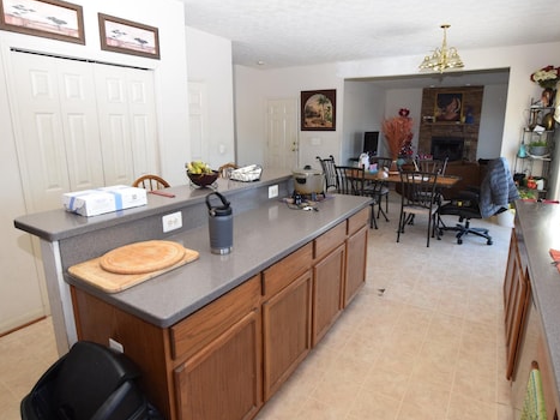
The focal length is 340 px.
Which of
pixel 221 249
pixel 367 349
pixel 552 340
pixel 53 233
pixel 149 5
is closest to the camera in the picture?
pixel 552 340

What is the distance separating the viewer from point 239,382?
1.51 m

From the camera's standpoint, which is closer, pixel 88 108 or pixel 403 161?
pixel 88 108

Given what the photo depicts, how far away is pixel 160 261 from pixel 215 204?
1.96 feet

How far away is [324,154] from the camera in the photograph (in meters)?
6.61

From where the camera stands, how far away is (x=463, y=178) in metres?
6.22

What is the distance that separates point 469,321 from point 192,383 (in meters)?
2.26

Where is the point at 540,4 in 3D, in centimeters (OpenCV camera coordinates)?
(239, -190, 309)

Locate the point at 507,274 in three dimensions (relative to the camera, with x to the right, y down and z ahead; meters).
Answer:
(1.73, 0.48, 2.63)

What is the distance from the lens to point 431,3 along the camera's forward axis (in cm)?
310

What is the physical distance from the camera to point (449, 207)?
4189 millimetres

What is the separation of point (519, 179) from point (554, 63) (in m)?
1.57

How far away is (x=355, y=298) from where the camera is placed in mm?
2951

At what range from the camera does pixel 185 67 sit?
3.40 meters

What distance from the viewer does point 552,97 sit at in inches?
172

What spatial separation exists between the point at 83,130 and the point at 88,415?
2225 mm

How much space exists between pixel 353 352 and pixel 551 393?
1.37 metres

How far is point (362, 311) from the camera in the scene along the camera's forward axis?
9.08 feet

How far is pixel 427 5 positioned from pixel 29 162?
3.62m

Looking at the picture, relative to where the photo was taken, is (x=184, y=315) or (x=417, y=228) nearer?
(x=184, y=315)

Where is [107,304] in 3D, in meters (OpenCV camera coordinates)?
(-0.64, 0.34, 1.27)

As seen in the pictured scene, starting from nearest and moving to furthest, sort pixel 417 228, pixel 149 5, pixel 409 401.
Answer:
pixel 409 401, pixel 149 5, pixel 417 228

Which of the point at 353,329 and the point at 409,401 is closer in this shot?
the point at 409,401
